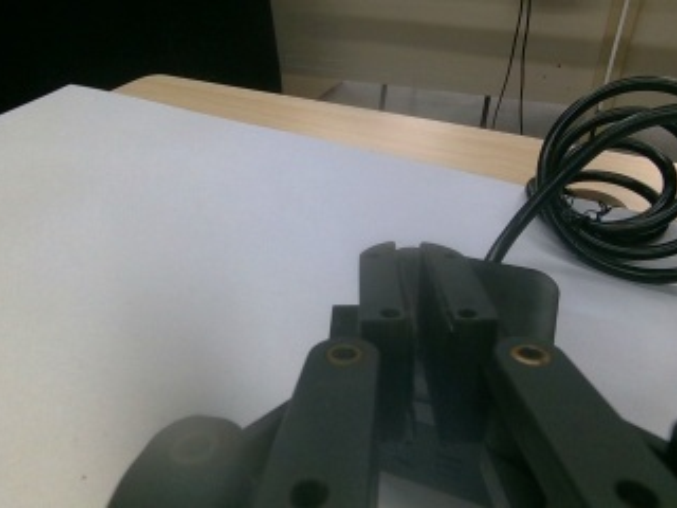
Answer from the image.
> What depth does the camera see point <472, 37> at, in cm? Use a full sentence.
Relative to the camera, point <472, 37> sits at a depth of 128.4 cm.
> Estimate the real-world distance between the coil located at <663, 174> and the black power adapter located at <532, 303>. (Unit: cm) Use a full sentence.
Measured point to point, the coil located at <663, 174> and the black power adapter located at <532, 303> are 15.3 cm apart.
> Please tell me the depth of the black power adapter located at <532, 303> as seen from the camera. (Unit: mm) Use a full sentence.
The black power adapter located at <532, 303> is at a depth of 141 mm.
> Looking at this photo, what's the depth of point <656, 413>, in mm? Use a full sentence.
The distance between the lens and point <656, 413> is 166 mm.
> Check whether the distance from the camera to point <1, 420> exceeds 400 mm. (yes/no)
No
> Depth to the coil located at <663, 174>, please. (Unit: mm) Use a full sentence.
Relative to the camera, the coil located at <663, 174> sits at a depth of 230 mm.
